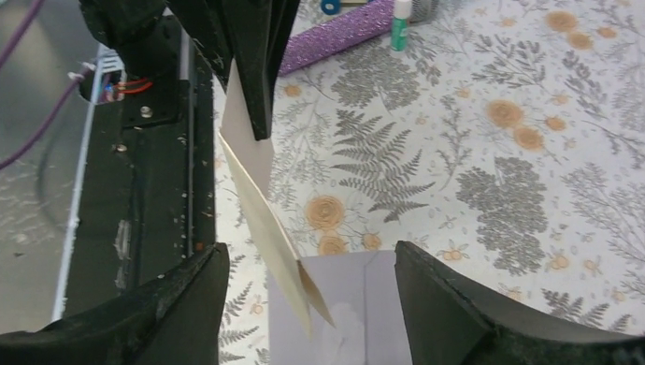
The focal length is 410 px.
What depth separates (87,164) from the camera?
46.5cm

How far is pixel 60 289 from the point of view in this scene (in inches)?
15.29

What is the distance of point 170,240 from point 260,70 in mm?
285

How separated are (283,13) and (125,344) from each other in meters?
0.176

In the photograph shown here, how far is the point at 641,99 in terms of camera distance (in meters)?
0.466

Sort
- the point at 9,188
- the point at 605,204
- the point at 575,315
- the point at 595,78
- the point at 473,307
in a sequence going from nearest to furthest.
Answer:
the point at 473,307 < the point at 575,315 < the point at 605,204 < the point at 9,188 < the point at 595,78

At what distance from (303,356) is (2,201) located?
0.385 m

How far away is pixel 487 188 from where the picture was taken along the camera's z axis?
1.376 feet

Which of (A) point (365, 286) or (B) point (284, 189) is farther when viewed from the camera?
(B) point (284, 189)

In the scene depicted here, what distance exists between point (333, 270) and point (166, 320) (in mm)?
307

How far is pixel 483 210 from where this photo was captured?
16.03 inches

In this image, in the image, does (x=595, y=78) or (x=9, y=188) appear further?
(x=595, y=78)

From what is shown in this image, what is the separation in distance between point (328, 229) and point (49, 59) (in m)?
0.483

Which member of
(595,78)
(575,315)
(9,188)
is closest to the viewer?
(575,315)

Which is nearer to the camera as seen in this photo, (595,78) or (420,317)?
(420,317)

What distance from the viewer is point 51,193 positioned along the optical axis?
0.449 meters

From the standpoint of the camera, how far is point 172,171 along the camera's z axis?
17.89 inches

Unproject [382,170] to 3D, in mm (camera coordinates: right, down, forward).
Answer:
(65, -12, 438)

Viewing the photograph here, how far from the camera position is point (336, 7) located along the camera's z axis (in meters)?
0.566

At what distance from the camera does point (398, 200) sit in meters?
0.419

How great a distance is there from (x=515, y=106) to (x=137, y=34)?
0.444 metres

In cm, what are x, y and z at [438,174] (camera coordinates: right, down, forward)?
(12.3, -0.8, 43.2)

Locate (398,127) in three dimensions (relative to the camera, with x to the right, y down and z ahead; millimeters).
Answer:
(87, -62, 467)
